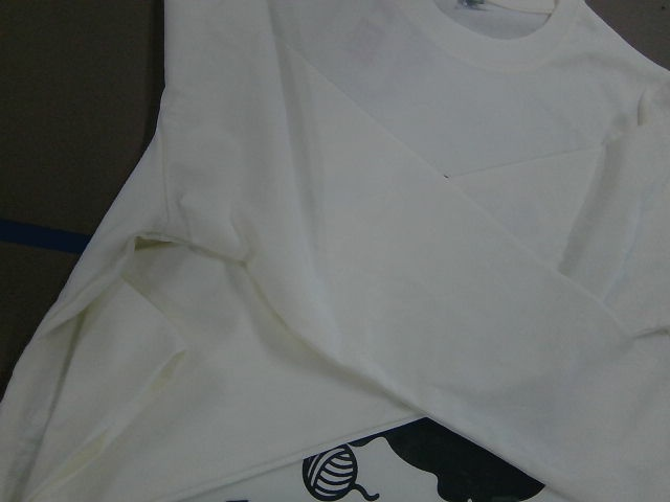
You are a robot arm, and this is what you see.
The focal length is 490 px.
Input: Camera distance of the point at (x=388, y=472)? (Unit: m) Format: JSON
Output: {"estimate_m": 0.274}
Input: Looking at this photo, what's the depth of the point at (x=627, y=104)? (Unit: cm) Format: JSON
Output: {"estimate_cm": 41.4}
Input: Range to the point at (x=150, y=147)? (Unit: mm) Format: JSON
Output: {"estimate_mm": 255}
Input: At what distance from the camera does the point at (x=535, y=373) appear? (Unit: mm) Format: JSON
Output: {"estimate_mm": 323}
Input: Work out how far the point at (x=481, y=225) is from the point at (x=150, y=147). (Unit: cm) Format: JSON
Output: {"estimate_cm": 21.2}
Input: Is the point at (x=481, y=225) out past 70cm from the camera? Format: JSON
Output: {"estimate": false}
